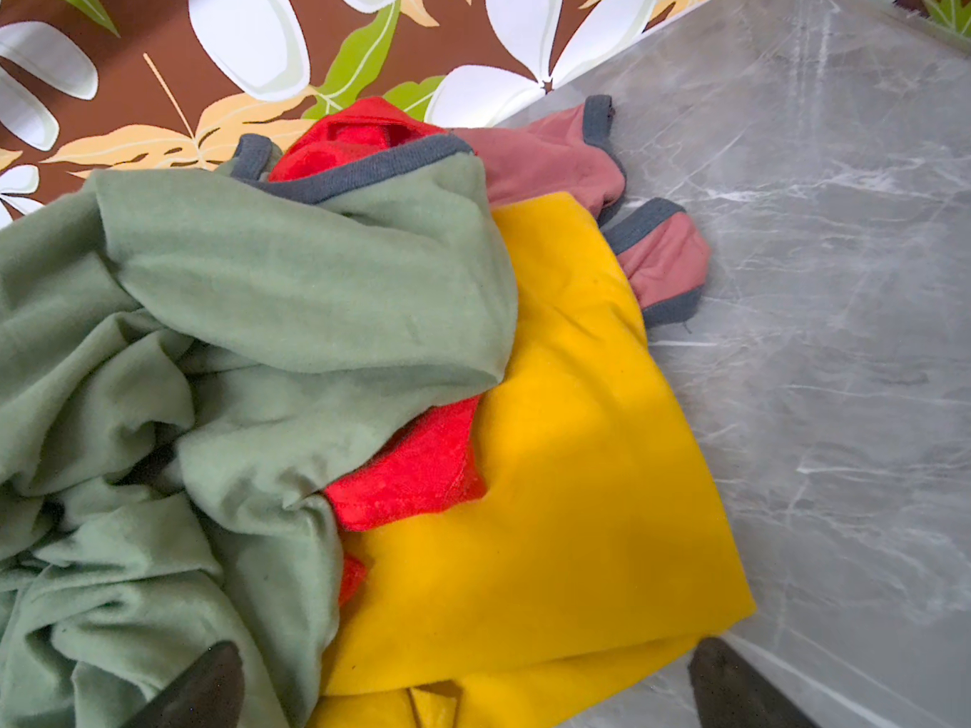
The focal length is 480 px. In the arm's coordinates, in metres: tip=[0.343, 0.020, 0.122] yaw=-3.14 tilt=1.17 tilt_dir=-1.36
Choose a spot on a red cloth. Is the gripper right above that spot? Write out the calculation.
Red cloth: pixel (418, 476)
Where the gripper would land: (593, 722)
Offset right in the image ~ -0.040 m
Offset up in the image ~ 0.072 m
Image right, in the arm's axes = (cos(yaw), sin(yaw)) = (cos(-3.14), sin(-3.14)) = (-1.000, -0.002)
Image up, in the arm's axes = (-sin(yaw), cos(yaw)) = (0.002, -1.000)
Move = offset right * image right + offset up * image up = -0.040 * (-1.000, -0.002) + 0.072 * (0.002, -1.000) = (0.040, -0.072) m
New position = tip + move = (0.343, 0.020) + (0.040, -0.072) = (0.383, -0.052) m
Distance to move = sqrt(0.040**2 + (-0.072)**2) = 0.082 m
Lined up (within 0.02 m)? 0.082 >= 0.02, so no
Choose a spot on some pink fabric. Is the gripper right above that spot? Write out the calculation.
Pink fabric: pixel (666, 262)
Where the gripper would land: (593, 722)
Offset right in the image ~ 0.072 m
Offset up in the image ~ 0.175 m
Image right, in the arm's axes = (cos(yaw), sin(yaw)) = (cos(-3.14), sin(-3.14)) = (-1.000, -0.002)
Image up, in the arm's axes = (-sin(yaw), cos(yaw)) = (0.002, -1.000)
Move = offset right * image right + offset up * image up = 0.072 * (-1.000, -0.002) + 0.175 * (0.002, -1.000) = (-0.072, -0.175) m
New position = tip + move = (0.343, 0.020) + (-0.072, -0.175) = (0.271, -0.155) m
Distance to move = sqrt((-0.072)**2 + (-0.175)**2) = 0.189 m
Lined up (within 0.02 m)? 0.189 >= 0.02, so no
